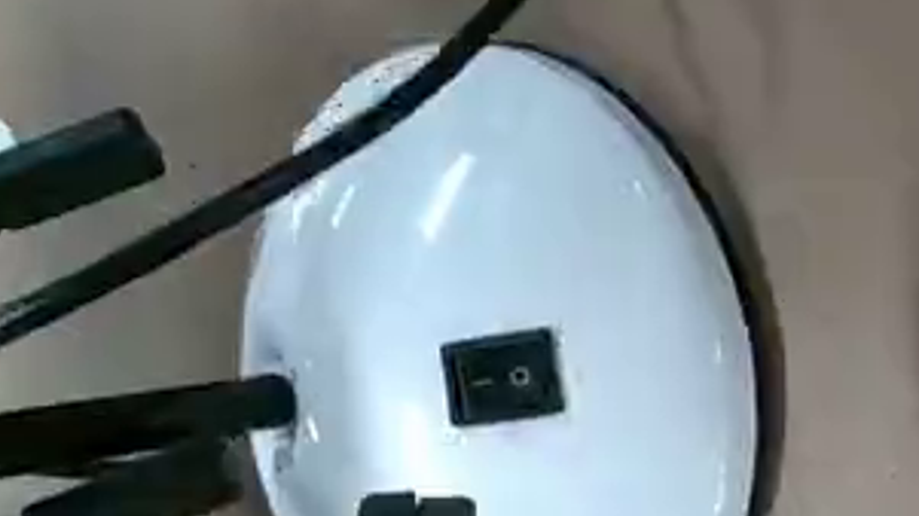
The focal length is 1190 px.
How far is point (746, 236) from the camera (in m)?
0.206
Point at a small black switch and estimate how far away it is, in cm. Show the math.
Position in the image: (505, 377)
Opposite edges: (496, 338), (508, 419)
Size in the image = √((508 − 496)² + (419 − 338)²) = 82 px
Actual size ≈ 1.6 cm
Depth = focal length × actual size / size in the image = 1190 × 1.6 / 82 = 23.2 cm
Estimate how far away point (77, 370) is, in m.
0.369
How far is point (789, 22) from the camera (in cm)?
20.1
